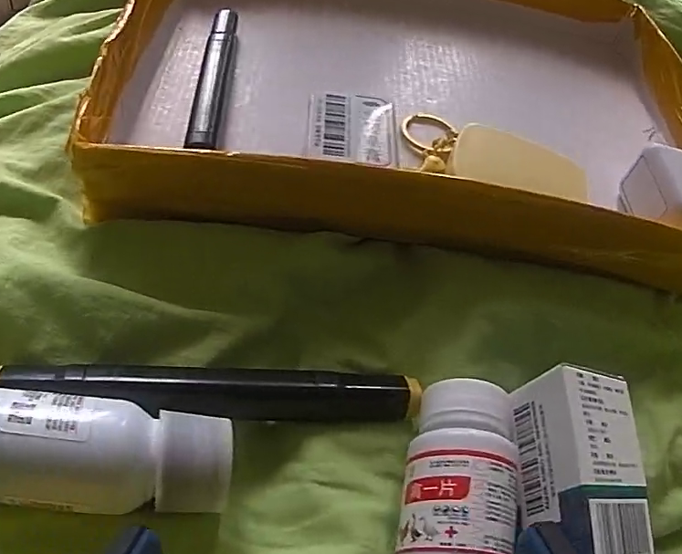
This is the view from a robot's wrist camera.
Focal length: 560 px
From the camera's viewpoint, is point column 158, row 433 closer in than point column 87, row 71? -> Yep.
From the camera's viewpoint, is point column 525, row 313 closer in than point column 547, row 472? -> Nope.
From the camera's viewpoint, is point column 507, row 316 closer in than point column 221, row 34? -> Yep.
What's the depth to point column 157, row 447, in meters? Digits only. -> 0.14
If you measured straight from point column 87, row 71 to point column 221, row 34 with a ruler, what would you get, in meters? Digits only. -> 0.07
